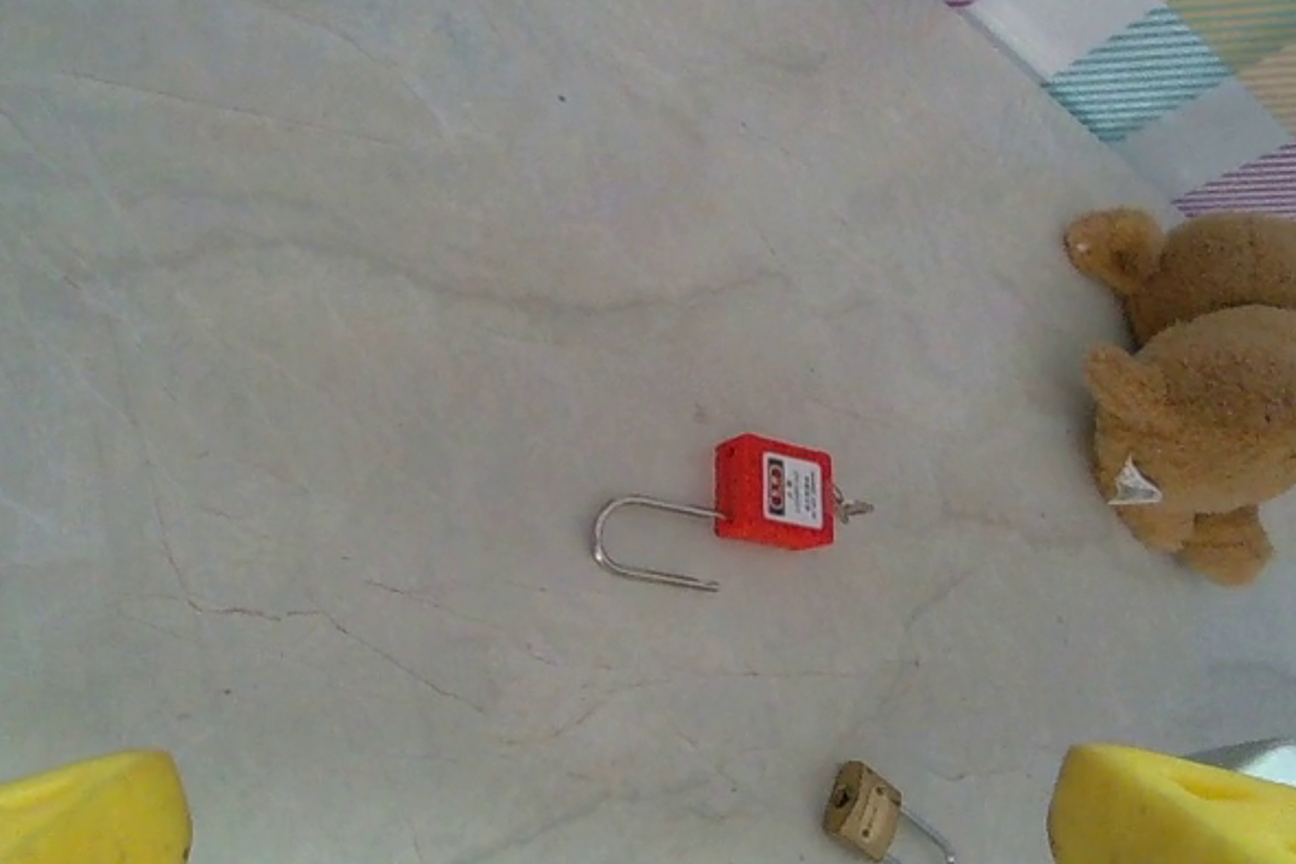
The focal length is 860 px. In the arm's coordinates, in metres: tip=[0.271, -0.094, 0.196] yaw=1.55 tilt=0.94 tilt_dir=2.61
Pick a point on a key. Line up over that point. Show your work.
Key: at (854, 509)
Where the gripper would land: (248, 776)
Error right in the picture: about 0.232 m
Error up in the picture: about 0.107 m
Picture right, in the arm's axes = (cos(yaw), sin(yaw)) = (cos(1.55), sin(1.55)) = (0.021, 1.000)
Picture up, in the arm's axes = (-sin(yaw), cos(yaw)) = (-1.000, 0.021)
Move = error right * picture right + error up * picture up = 0.232 * (0.021, 1.000) + 0.107 * (-1.000, 0.021) = (-0.102, 0.234) m
Goal = tip + move = (0.271, -0.094) + (-0.102, 0.234) = (0.169, 0.140) m
Length of the move = sqrt((-0.102)^2 + 0.234^2) = 0.255 m
Lined up before moving (within 0.02 m)? 0.255 >= 0.02, so no
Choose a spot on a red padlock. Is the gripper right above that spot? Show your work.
Red padlock: at (775, 490)
Where the gripper would land: (248, 776)
Error right in the picture: about 0.176 m
Error up in the picture: about 0.104 m
Picture right, in the arm's axes = (cos(yaw), sin(yaw)) = (cos(1.55), sin(1.55)) = (0.021, 1.000)
Picture up, in the arm's axes = (-sin(yaw), cos(yaw)) = (-1.000, 0.021)
Move = error right * picture right + error up * picture up = 0.176 * (0.021, 1.000) + 0.104 * (-1.000, 0.021) = (-0.100, 0.178) m
Goal = tip + move = (0.271, -0.094) + (-0.100, 0.178) = (0.171, 0.084) m
Length of the move = sqrt((-0.100)^2 + 0.178^2) = 0.204 m
Lined up (within 0.02 m)? 0.204 >= 0.02, so no
